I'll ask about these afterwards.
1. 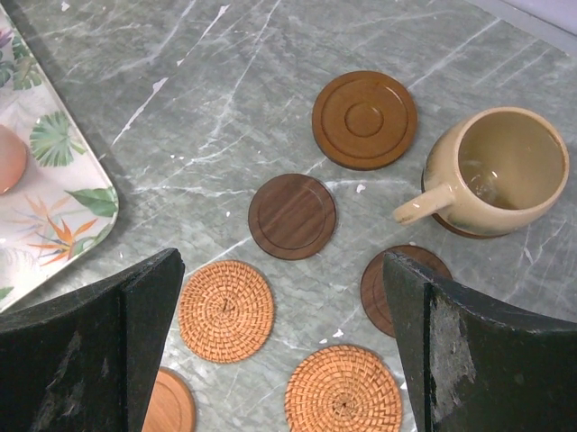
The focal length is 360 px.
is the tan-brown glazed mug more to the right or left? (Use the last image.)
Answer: right
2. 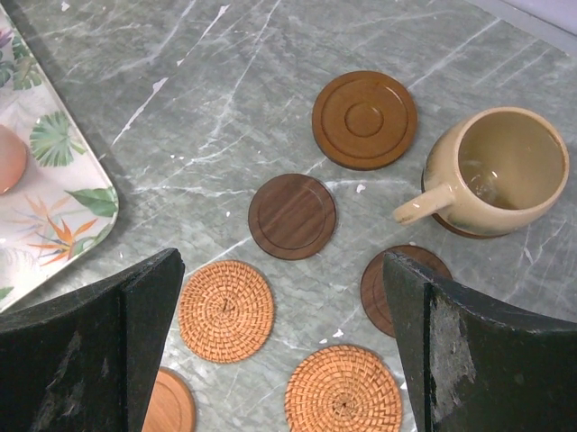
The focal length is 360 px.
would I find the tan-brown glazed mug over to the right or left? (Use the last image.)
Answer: right
